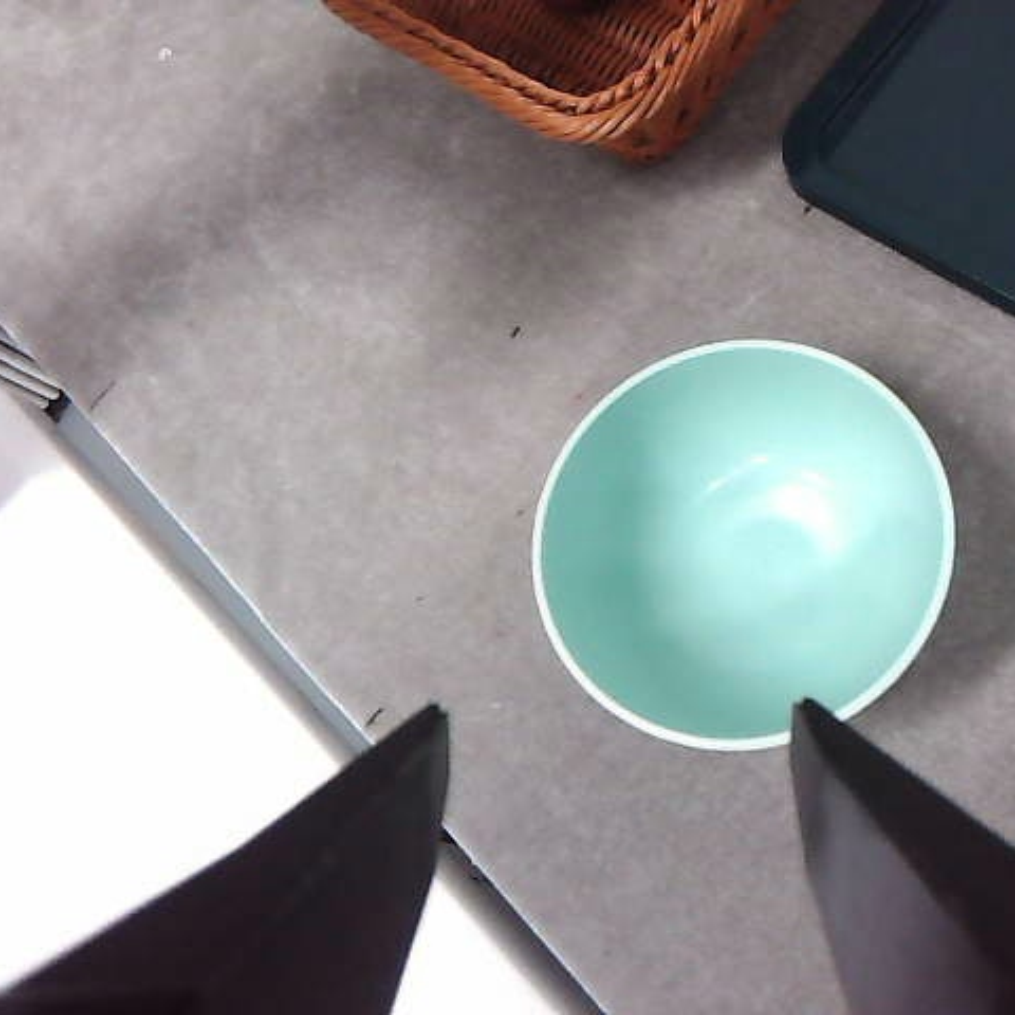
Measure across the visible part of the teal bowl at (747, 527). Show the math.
Physical size ≈ 12.7 cm
Edges: (546, 625), (938, 461)
Apparent size = √((938 - 546)² + (625 - 461)²) = 425 px
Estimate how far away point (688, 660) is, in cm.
30.9
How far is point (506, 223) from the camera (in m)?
0.401
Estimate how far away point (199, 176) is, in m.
0.473
